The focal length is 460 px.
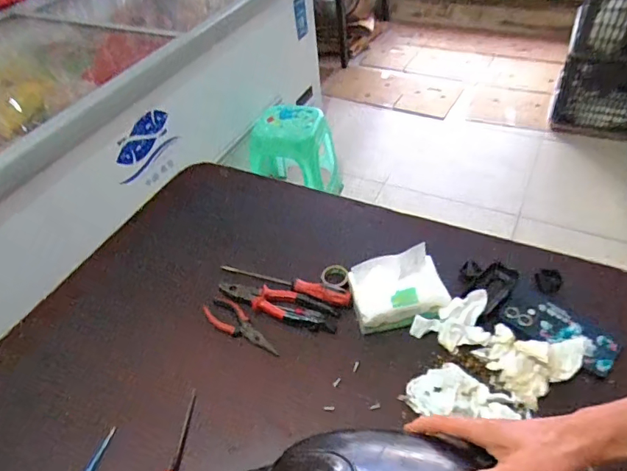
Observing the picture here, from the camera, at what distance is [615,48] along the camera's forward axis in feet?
6.801

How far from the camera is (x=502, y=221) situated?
191.7 cm

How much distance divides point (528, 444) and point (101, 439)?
1.835ft

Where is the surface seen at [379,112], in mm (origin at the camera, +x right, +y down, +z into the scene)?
(357, -668, 2487)

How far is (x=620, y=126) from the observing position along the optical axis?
2247mm

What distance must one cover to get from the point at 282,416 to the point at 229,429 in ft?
0.262

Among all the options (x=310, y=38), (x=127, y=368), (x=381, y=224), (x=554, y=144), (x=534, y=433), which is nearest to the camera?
(x=534, y=433)

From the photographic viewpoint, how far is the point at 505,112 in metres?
2.362

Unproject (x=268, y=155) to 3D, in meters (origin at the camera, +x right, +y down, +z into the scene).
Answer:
(-0.177, -0.318, 1.830)

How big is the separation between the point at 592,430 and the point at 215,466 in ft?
1.544

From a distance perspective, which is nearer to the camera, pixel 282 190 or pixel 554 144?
pixel 282 190

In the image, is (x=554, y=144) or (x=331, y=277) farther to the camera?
(x=554, y=144)

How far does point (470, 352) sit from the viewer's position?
2.228 feet

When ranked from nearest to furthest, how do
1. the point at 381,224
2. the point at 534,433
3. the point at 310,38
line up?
the point at 534,433 → the point at 381,224 → the point at 310,38

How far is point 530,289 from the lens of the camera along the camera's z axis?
2.408 feet

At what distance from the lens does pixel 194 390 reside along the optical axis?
707mm

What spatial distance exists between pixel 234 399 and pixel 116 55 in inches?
76.52

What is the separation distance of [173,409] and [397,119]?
2067mm

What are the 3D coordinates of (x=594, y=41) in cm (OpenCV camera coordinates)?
(126.9, -87.7, 207.6)

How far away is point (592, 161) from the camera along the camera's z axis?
2334 millimetres

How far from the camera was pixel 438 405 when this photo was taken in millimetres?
621

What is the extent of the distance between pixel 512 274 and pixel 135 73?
1371 millimetres

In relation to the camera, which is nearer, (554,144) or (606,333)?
(606,333)
